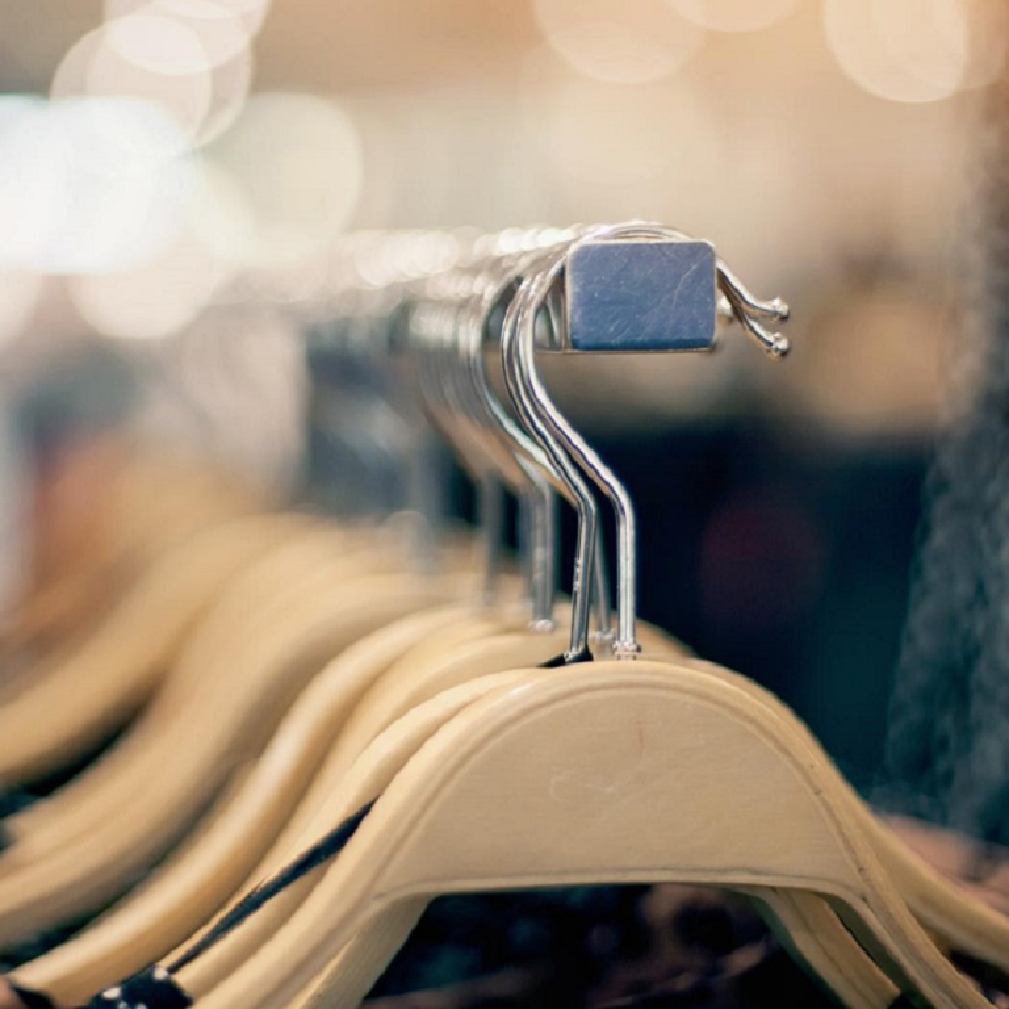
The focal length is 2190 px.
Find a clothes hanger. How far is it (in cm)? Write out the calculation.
Position in the image: (226, 829)
Endpoints: (65, 1003), (451, 605)
Size in the image = √((451 − 65)² + (1003 − 605)²) = 554 px
Actual size ≈ 17.4 cm
Distance = focal length × actual size / size in the image = 2190 × 17.4 / 554 = 68.8 cm
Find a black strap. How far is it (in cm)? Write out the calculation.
Position in the image: (275, 887)
Endpoints: (149, 1008), (372, 806)
Size in the image = √((372 − 149)² + (1008 − 806)²) = 301 px
Actual size ≈ 8.5 cm
Distance = focal length × actual size / size in the image = 2190 × 8.5 / 301 = 61.8 cm
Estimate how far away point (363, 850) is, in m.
0.605
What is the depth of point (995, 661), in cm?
103.9
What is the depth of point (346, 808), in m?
0.620
